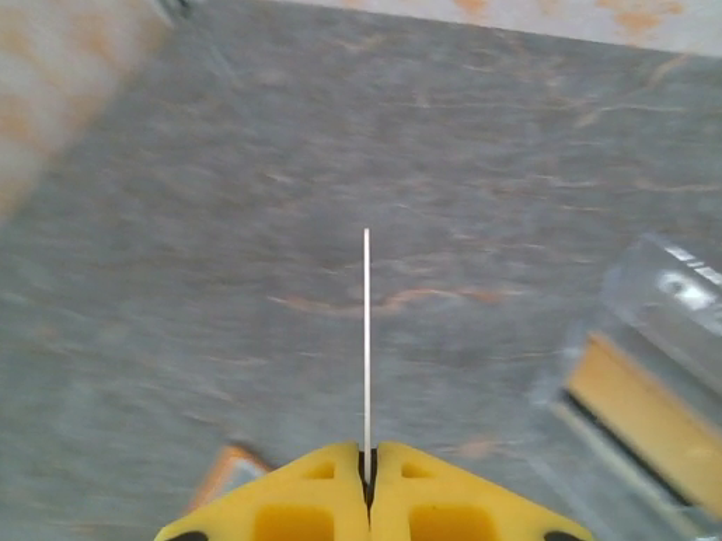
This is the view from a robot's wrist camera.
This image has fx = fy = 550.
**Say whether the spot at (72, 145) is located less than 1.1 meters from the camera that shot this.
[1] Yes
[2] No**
[1] Yes

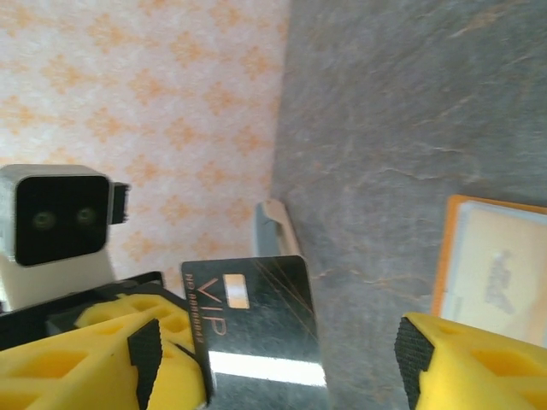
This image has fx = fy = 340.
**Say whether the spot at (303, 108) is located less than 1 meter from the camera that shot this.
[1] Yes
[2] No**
[1] Yes

